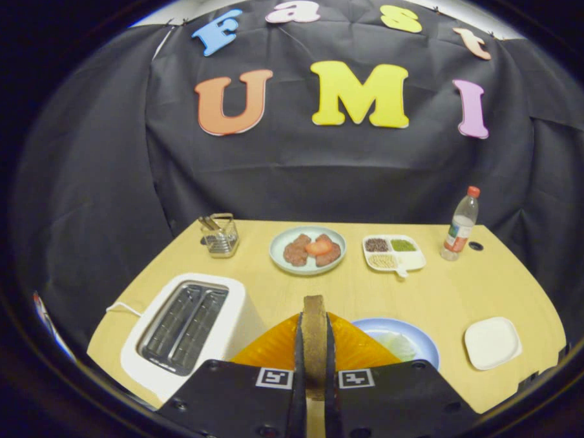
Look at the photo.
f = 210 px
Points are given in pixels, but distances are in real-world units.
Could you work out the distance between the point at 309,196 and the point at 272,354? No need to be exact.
73 centimeters
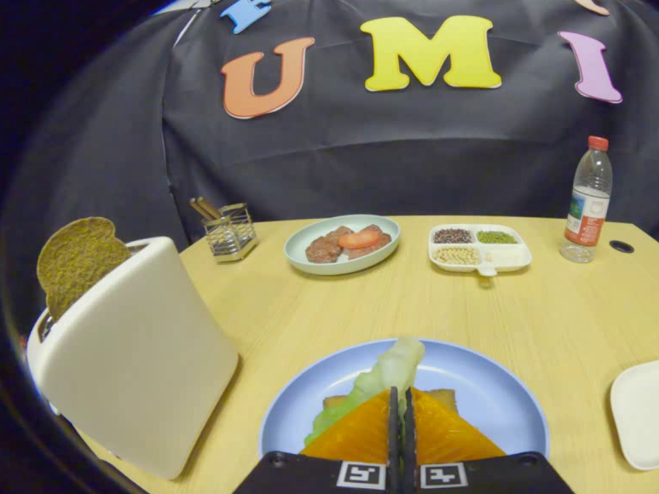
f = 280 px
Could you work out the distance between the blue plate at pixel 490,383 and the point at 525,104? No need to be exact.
74 centimeters
